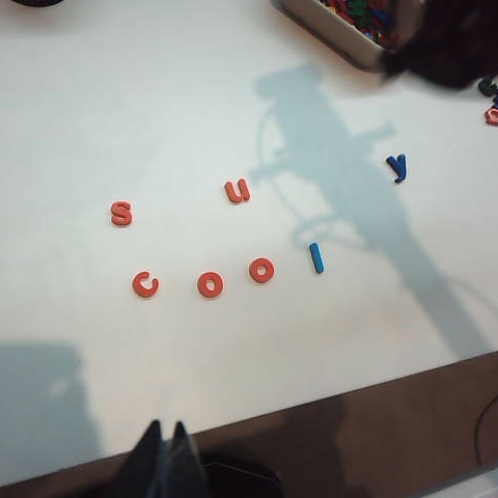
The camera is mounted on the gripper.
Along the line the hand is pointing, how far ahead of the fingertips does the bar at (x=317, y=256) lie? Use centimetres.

~36.1cm

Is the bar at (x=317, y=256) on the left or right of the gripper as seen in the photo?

right

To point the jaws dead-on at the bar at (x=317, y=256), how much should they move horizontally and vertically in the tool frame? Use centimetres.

11.5cm right; 16.3cm down

